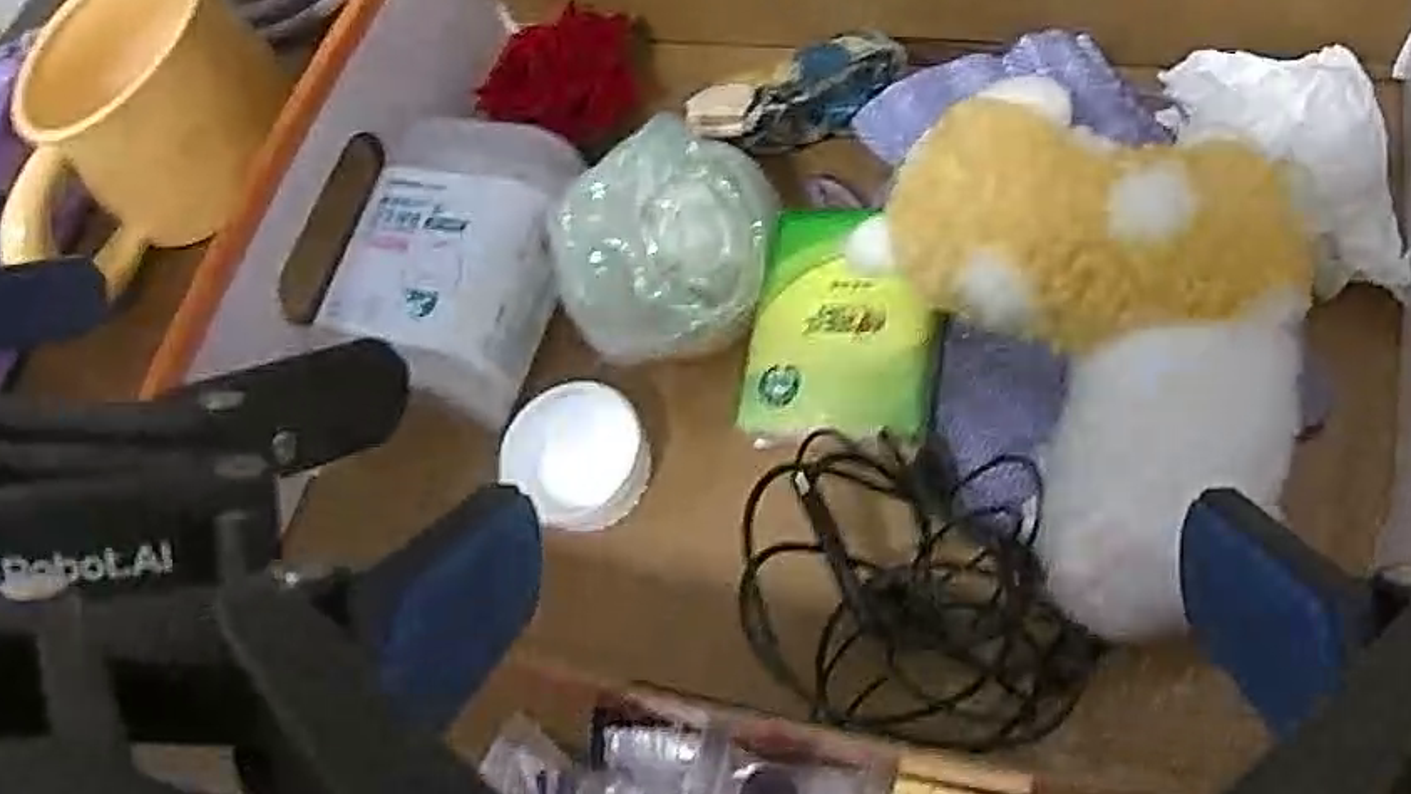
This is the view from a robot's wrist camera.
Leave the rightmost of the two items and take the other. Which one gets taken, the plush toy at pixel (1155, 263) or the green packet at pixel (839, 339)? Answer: The green packet.
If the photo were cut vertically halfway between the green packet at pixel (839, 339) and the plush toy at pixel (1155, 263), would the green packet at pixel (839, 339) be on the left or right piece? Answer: Left.
